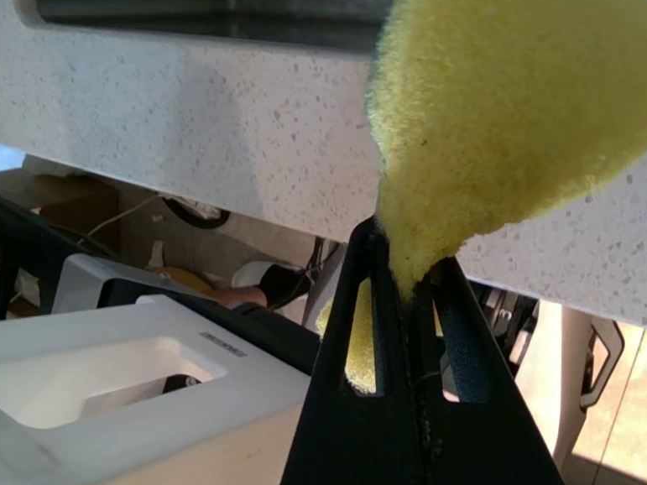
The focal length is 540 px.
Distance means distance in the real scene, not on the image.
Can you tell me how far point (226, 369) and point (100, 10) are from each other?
30.4 centimetres

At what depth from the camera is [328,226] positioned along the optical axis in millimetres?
304

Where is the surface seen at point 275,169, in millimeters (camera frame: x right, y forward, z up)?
(-27, 312, 41)

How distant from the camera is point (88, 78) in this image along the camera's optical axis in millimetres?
382

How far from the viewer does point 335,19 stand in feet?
1.60

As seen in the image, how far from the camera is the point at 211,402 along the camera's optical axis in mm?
312

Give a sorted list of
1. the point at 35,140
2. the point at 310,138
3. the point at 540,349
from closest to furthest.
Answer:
1. the point at 310,138
2. the point at 35,140
3. the point at 540,349

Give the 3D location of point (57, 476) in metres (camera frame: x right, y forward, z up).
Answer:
(-0.103, 0.212, -0.091)

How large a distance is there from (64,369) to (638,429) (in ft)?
3.78

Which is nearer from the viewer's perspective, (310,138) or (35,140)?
(310,138)

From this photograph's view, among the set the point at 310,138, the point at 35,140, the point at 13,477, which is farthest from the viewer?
the point at 35,140

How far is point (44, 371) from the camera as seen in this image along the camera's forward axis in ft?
0.98

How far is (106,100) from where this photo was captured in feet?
1.24

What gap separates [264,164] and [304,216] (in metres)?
0.04

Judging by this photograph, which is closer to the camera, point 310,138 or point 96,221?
point 310,138

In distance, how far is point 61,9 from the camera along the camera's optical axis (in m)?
0.42

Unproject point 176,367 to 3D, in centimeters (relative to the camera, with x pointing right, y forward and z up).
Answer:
(-10.4, 38.7, -8.8)

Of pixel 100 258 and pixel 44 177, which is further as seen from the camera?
pixel 44 177

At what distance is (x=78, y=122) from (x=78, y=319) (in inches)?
5.70

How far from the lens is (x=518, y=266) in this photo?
0.818 ft

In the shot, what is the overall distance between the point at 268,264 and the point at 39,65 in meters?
1.00

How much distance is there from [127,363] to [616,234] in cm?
29.7

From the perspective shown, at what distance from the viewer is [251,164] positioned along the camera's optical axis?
32.1cm
